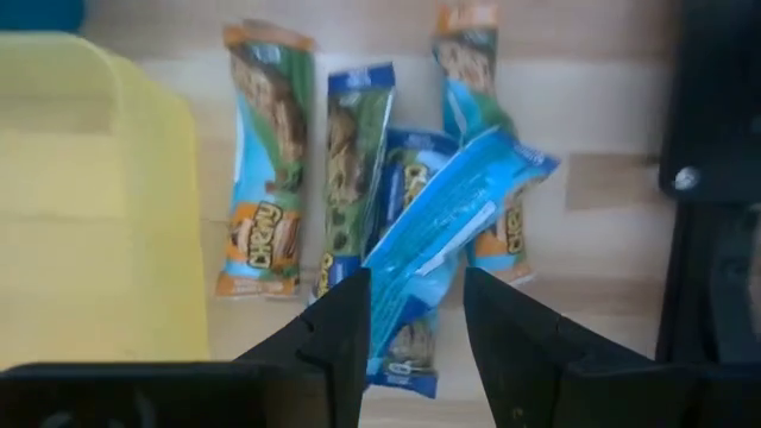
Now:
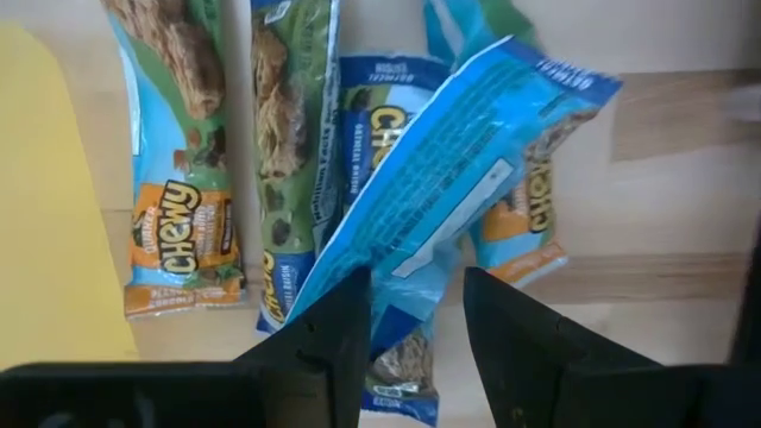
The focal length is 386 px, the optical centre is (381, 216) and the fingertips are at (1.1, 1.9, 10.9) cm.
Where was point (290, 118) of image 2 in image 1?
[354, 166]
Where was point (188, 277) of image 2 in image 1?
[263, 271]
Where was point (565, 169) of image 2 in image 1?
[533, 213]
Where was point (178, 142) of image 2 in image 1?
[270, 176]
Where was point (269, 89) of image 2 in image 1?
[340, 147]
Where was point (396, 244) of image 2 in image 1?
[421, 251]
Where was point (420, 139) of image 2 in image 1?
[439, 186]
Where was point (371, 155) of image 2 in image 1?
[403, 194]
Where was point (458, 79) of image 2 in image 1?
[465, 151]
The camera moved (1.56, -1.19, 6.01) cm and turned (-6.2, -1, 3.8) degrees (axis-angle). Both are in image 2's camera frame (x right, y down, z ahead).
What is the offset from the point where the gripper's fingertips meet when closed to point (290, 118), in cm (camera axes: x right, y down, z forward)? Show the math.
In image 1: (354, 166)
Lens distortion: small
With the camera's turn undone = (354, 166) rotated by (6.2, 1, -3.8) degrees = (356, 125)
Parallax in x = 356 − 290 = 66 px
Pixels from centre = 356 − 381 = -25 px
Depth = (focal length × move right − pixels from centre × move ahead) ÷ parallax = (386 × 1.56 − (-25) × 6.01) ÷ 66 = (602.16 − (-150.25)) ÷ 66 = 752.41 ÷ 66 = 11.4 cm
Right of the camera = (x − centre x) × depth ÷ focal length = (290 − 381) × 11.4 ÷ 386 = -2.7 cm
Down from the camera = (y − centre y) × depth ÷ focal length = (118 − 216) × 11.4 ÷ 386 = -2.9 cm
Offset = (right, down, depth) − fingertips = (-2.7, -2.9, 11.4) − (1.1, 1.9, 10.9) = (-3.8, -4.8, 0.5) cm
Would closing now pinch that exact spot? no
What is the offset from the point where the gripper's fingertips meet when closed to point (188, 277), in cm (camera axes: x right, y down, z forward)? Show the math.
In image 1: (263, 271)
Lens distortion: small
With the camera's turn undone = (263, 271) rotated by (6.2, 1, -3.8) degrees = (274, 236)
Parallax in x = 274 − 188 = 86 px
Pixels from centre = 274 − 381 = -107 px
Depth = (focal length × move right − pixels from centre × move ahead) ÷ parallax = (386 × 1.56 − (-107) × 6.01) ÷ 86 = (602.16 − (-643.07)) ÷ 86 = 1245.23 ÷ 86 = 14.5 cm
Right of the camera = (x − centre x) × depth ÷ focal length = (188 − 381) × 14.5 ÷ 386 = -7.2 cm
Down from the camera = (y − centre y) × depth ÷ focal length = (277 − 216) × 14.5 ÷ 386 = 2.3 cm
Offset = (right, down, depth) − fingertips = (-7.2, 2.3, 14.5) − (1.1, 1.9, 10.9) = (-8.3, 0.4, 3.6) cm
Would closing now pinch that exact spot? no
